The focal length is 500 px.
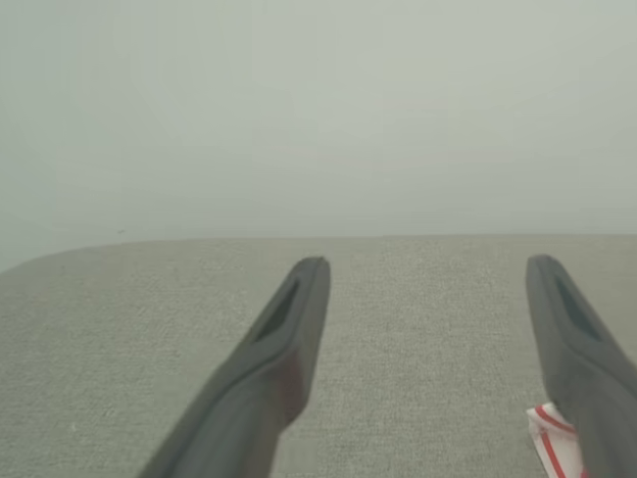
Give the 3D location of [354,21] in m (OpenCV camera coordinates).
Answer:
(0.041, -0.249, 0.580)

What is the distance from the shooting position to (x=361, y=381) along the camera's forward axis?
1.008 feet

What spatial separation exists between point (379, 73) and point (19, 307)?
16.43 inches

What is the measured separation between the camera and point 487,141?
0.609 metres

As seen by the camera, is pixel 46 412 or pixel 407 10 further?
pixel 407 10

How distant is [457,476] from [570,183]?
1.628 feet

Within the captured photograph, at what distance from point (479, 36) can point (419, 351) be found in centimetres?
41.1

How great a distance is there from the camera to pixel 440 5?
1.823 ft

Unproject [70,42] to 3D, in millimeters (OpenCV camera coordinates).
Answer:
(-275, -224, 645)

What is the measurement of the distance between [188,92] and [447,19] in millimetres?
318

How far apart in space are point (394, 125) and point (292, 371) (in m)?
0.568

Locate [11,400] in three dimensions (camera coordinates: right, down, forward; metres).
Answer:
(-0.178, 0.096, 0.342)

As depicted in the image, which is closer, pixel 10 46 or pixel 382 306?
pixel 382 306

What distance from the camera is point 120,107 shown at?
26.36 inches

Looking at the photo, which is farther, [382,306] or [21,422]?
[382,306]

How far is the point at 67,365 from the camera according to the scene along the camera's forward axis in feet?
1.199

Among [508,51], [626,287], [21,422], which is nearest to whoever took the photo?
[21,422]

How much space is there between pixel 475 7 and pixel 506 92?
105 millimetres

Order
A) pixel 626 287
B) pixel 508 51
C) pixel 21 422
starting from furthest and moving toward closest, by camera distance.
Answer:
pixel 508 51 → pixel 626 287 → pixel 21 422

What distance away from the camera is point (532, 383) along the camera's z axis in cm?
28.3

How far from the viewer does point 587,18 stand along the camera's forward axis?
53.0 centimetres

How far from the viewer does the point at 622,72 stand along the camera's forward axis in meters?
0.546

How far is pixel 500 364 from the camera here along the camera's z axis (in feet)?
0.990
